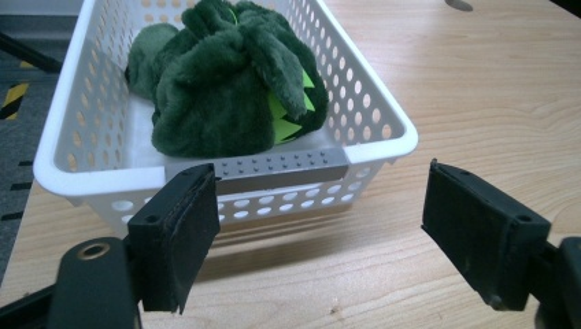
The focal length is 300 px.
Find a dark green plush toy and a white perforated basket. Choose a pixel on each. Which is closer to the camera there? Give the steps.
Dark green plush toy: pixel (226, 77), depth ≈ 17.5 cm
White perforated basket: pixel (336, 159), depth ≈ 13.8 cm
Comparison: 13.8 < 17.5
Answer: white perforated basket
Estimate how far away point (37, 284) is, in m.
0.156
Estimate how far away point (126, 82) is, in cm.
23.9
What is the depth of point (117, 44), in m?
0.231
